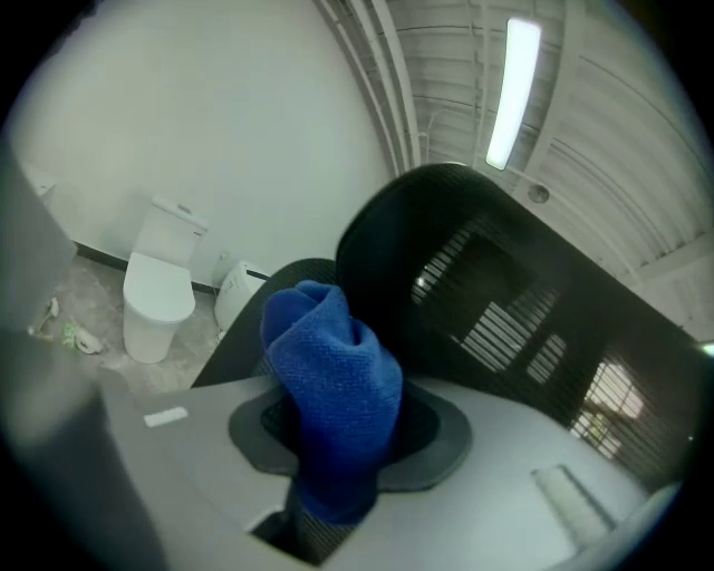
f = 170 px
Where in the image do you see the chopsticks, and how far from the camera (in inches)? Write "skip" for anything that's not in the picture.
skip
Depth comparison between the surface at [205, 261] and the surface at [225, 194]: which is farther?
the surface at [205, 261]
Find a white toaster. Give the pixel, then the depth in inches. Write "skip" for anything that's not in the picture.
skip
Give a pixel on the bunched blue cloth, and its distance along the optical axis in inches. Write "skip" for anything that's not in the picture.
[336, 374], 2.5 inches
